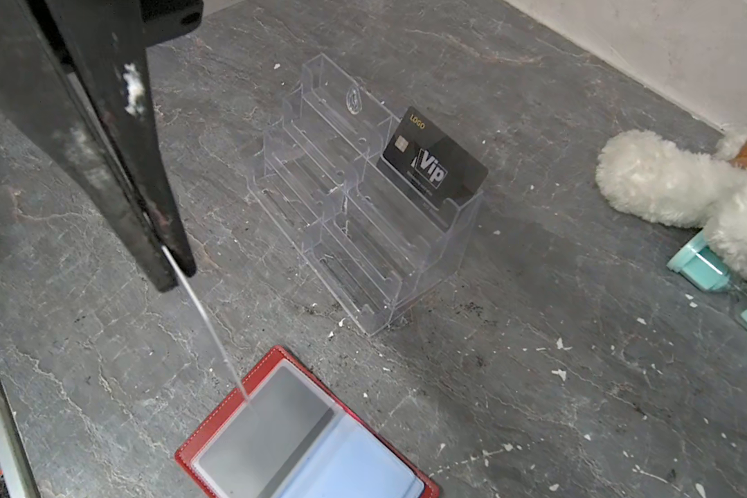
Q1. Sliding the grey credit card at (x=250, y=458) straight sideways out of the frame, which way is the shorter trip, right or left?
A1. left

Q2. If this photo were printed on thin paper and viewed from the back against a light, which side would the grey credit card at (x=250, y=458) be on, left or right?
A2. right

